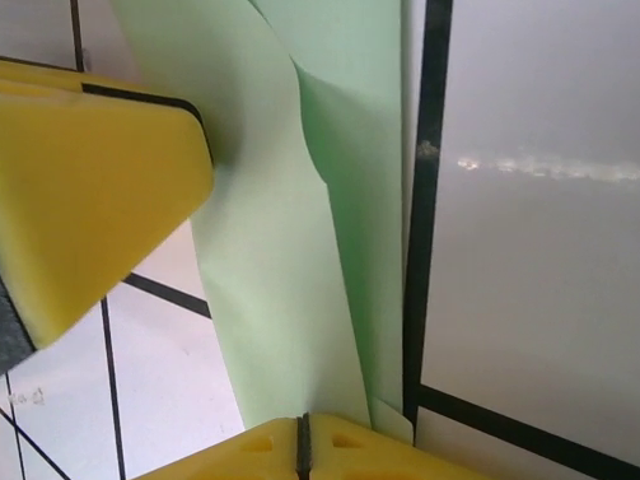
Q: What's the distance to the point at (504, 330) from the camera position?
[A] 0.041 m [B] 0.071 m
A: B
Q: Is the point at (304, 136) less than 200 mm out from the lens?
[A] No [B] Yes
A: B
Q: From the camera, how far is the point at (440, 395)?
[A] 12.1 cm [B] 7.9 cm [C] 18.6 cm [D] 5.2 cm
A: B
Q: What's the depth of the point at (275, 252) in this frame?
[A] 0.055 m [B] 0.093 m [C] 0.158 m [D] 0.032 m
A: B
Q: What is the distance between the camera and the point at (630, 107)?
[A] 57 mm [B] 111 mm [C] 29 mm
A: A
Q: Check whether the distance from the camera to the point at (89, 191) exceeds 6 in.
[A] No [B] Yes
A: A
